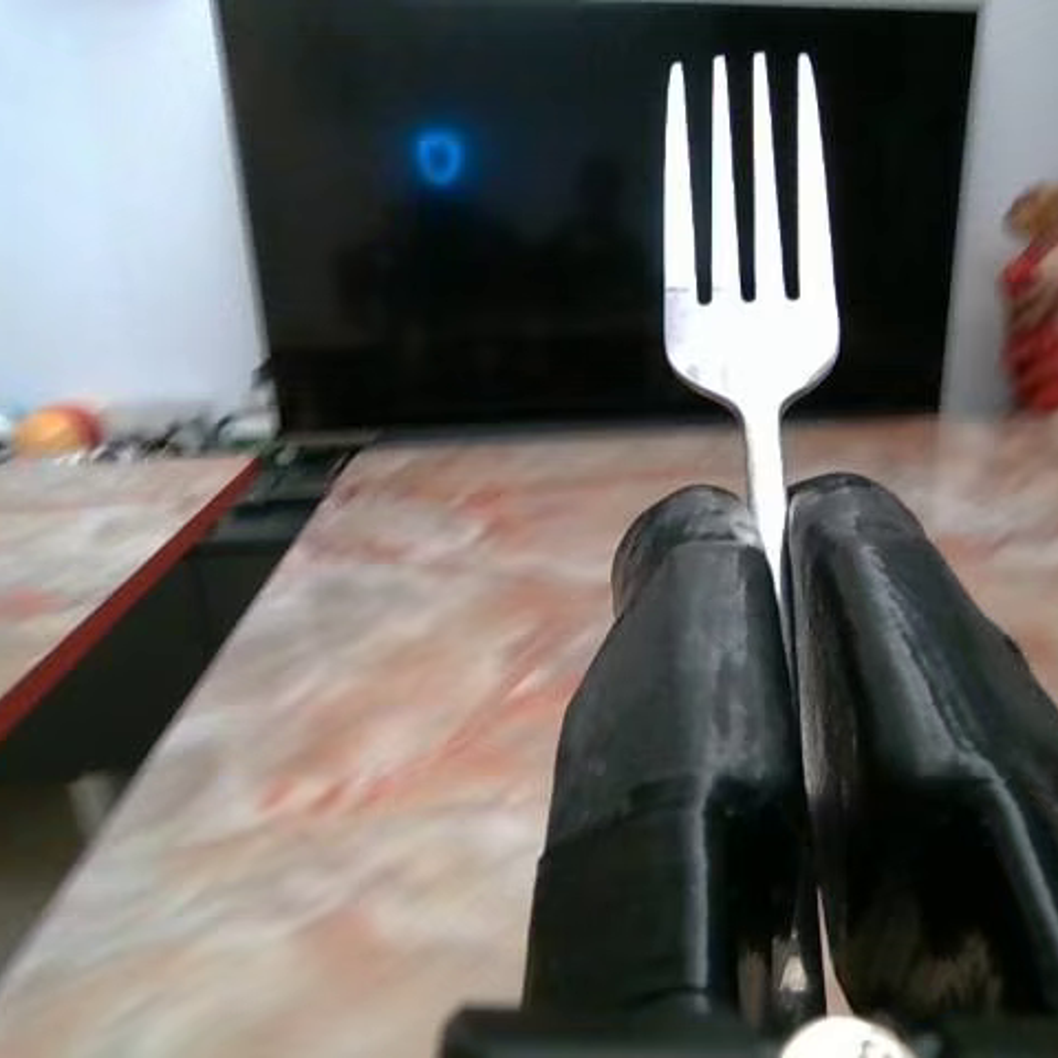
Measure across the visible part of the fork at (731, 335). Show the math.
Real size ~ 2.3 cm
Endpoints: (666, 335), (838, 335)
Apparent size = 838 - 666 = 172 px
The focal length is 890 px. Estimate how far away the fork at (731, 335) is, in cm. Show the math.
Depth = focal length * real size / apparent size = 890 * 2.3 / 172 = 11.9 cm
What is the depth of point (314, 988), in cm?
27.7
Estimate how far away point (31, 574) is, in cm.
62.3
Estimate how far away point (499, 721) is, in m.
0.420
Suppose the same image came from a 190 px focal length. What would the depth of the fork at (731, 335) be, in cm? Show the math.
Depth = focal length * real size / apparent size = 190 * 2.3 / 172 = 2.5 cm
